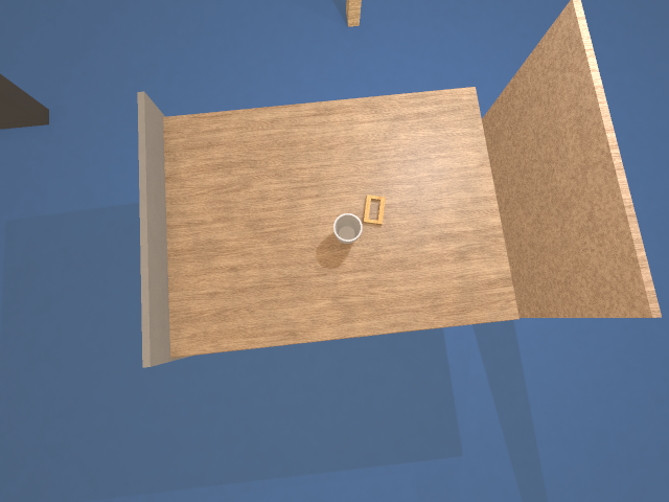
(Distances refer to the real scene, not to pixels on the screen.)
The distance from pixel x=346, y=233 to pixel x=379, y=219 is 0.112 m.
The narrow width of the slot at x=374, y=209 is 0.029 m.
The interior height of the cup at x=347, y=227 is 0.089 m.
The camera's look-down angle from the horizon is 80°.
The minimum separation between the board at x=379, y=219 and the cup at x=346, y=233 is 0.031 m.
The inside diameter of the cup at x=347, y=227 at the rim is 0.072 m.
